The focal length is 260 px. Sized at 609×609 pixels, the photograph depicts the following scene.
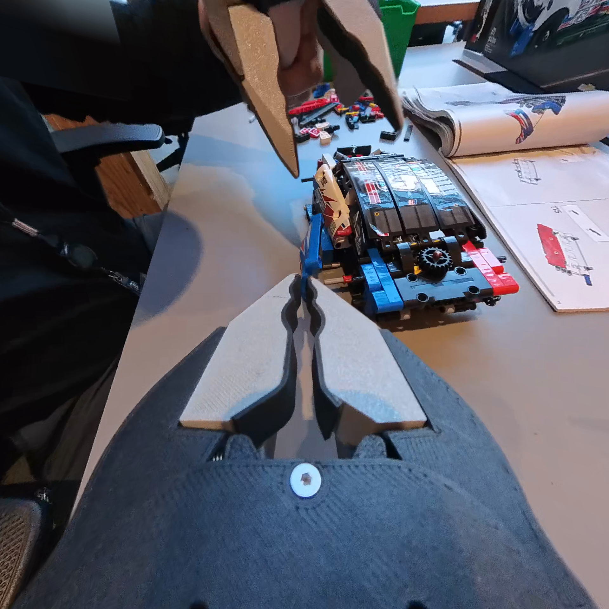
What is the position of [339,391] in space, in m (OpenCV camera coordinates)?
(0.010, 0.024, 0.072)

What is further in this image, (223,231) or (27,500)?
(223,231)

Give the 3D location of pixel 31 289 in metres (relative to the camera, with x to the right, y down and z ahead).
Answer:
(-0.219, -0.012, 0.206)

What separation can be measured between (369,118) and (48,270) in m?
0.476

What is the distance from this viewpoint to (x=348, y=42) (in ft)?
0.560

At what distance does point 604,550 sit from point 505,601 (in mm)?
160

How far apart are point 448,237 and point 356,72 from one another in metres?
0.134

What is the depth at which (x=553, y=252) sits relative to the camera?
232 millimetres

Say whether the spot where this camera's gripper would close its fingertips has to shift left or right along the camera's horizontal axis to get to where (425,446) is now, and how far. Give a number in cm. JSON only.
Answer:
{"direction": "right", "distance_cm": 2.9}

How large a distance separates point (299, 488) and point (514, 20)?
2.886 feet

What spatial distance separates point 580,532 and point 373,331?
153 millimetres

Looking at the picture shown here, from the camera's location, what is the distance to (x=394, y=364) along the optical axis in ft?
0.265

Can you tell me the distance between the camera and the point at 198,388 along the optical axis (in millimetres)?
73

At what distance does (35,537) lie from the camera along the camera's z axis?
0.155 meters

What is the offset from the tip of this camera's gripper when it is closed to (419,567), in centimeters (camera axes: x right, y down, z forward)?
(1.8, 5.5, -11.3)

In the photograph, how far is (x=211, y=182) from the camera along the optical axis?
338 mm

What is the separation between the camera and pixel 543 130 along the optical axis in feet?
1.018

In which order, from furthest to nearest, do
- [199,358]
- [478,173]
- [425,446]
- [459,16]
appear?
[459,16]
[478,173]
[199,358]
[425,446]

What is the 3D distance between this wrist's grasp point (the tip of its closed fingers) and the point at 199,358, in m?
0.084

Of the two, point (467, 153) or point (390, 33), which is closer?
point (467, 153)

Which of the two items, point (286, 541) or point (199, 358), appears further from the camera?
point (199, 358)

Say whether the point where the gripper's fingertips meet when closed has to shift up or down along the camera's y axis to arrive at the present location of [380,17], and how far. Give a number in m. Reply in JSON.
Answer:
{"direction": "up", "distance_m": 0.175}

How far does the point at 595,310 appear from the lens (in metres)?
0.198

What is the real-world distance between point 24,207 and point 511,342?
41.3cm

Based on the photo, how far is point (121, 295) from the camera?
0.275 m

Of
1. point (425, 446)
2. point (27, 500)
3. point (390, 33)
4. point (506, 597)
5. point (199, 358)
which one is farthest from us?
point (390, 33)

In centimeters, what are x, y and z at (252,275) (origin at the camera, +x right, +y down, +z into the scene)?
(-4.8, -2.7, 23.9)
